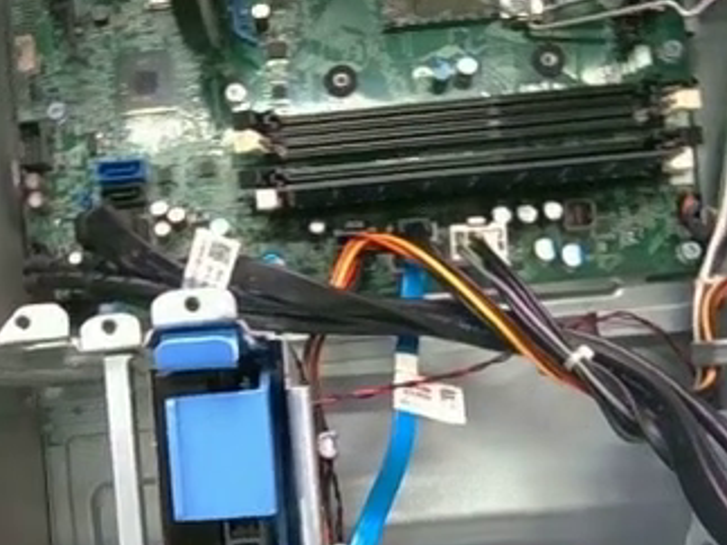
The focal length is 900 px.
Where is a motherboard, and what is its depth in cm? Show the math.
Pixel: (286, 55)
Edges: (16, 70), (692, 70)
Size in the image = 692 - 16 = 676 px
Real size ~ 24.7 cm
Distance = focal length * real size / size in the image = 900 * 24.7 / 676 = 32.9 cm
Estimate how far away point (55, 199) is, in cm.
33.1
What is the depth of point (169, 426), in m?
0.186
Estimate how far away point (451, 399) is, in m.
0.284
